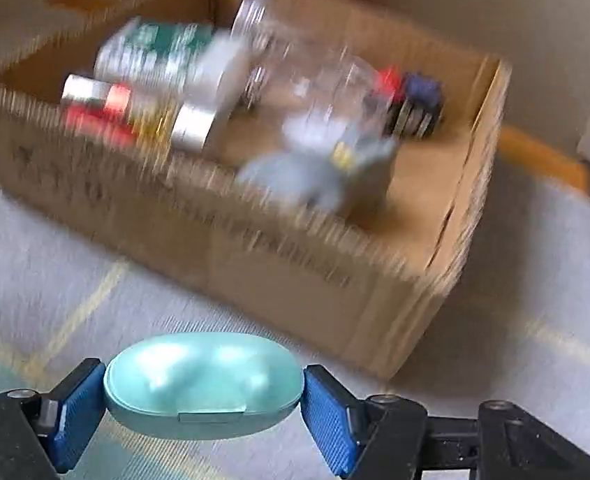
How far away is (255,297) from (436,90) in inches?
8.64

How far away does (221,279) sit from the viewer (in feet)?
0.771

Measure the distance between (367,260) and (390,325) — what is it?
0.110 feet

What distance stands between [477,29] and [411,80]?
77.9 cm

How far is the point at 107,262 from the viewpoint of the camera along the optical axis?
0.259 m

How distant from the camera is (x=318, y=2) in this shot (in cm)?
37.4

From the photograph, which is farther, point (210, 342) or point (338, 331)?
point (338, 331)

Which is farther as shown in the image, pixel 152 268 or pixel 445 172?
pixel 445 172

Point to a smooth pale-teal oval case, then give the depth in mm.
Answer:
(205, 385), 120 mm

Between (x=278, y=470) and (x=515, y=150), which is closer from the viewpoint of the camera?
(x=278, y=470)

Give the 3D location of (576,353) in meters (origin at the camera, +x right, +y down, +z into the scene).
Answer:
(0.174, 0.066, 0.278)

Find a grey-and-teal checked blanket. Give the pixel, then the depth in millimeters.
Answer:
[83,277], 250 millimeters

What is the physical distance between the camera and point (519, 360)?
0.268m

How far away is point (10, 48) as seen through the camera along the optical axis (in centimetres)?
38.0

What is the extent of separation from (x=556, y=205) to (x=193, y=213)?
291mm

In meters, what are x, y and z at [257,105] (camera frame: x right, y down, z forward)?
(-0.024, -0.092, 0.349)

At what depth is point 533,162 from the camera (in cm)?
40.2

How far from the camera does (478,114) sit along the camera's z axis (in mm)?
380

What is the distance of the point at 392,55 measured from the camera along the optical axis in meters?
0.378
